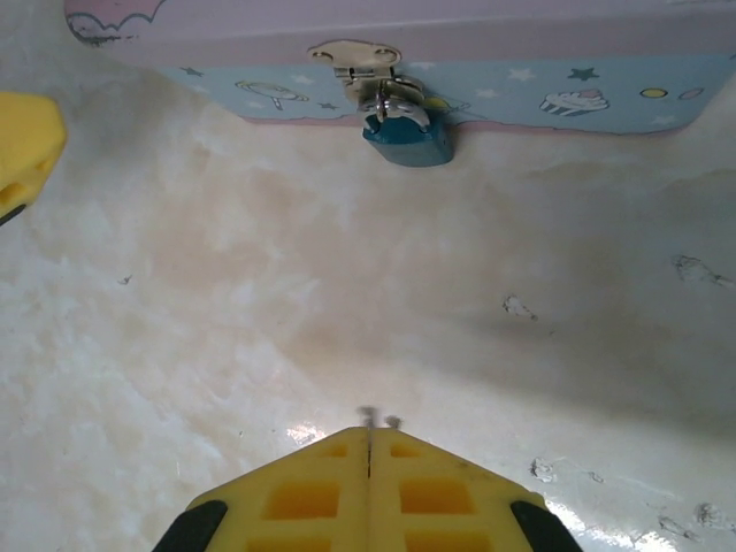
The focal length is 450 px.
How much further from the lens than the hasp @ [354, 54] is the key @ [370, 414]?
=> 6.6 cm.
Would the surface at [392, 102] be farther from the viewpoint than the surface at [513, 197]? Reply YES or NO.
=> NO.
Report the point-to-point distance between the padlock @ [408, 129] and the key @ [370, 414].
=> 10.2 cm.
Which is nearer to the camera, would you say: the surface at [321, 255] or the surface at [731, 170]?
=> The surface at [731, 170].
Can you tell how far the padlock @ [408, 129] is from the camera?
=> 13.8 cm.
